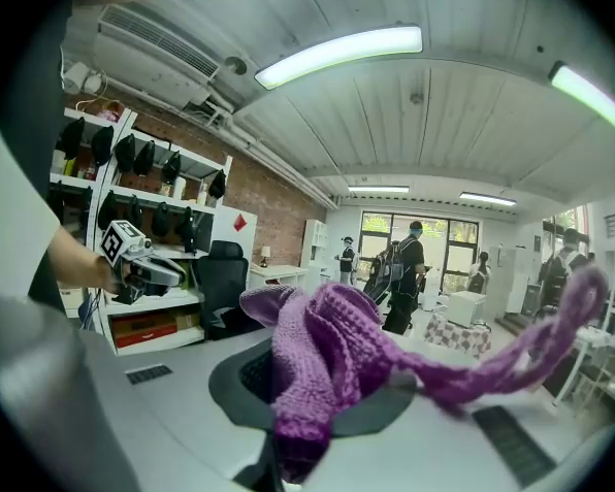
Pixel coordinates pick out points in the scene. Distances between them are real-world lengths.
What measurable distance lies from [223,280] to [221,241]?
38.9 cm

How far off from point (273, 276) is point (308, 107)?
2534mm

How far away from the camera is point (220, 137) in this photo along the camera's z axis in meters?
1.86

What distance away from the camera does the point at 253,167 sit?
2.55 metres

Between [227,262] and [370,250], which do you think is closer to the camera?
[227,262]

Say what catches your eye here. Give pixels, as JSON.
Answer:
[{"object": "cloth", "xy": [328, 356]}]

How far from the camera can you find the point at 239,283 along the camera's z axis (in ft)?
5.38

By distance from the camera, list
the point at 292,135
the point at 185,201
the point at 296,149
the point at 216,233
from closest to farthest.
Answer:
the point at 185,201 < the point at 216,233 < the point at 292,135 < the point at 296,149

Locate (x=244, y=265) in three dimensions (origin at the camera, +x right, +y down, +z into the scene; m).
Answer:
(-0.723, 0.223, 1.716)

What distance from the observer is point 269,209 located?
3053mm

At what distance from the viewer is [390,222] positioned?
14.750ft

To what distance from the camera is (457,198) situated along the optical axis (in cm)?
293.1

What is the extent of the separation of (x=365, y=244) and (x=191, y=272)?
464.9 cm

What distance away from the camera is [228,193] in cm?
222.1

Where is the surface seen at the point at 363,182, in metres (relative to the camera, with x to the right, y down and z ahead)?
(1.360, -1.564, 3.521)

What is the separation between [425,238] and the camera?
12.882 feet

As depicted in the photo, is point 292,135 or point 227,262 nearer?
point 227,262

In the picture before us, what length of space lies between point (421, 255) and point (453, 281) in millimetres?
3477
